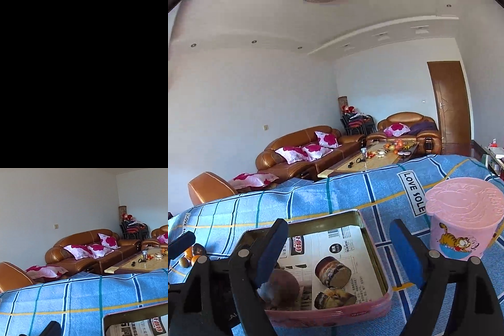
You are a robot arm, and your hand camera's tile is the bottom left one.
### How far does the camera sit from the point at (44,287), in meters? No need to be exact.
The depth is 0.33 meters.

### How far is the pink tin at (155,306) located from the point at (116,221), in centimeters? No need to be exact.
I'd say 420 centimeters.

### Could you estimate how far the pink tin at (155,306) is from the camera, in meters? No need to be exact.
Approximately 0.19 meters.

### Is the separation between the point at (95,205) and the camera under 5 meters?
yep

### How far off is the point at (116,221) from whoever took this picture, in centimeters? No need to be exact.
Somewhere near 415 centimeters.

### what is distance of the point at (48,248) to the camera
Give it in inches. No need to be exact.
I'd estimate 102 inches.

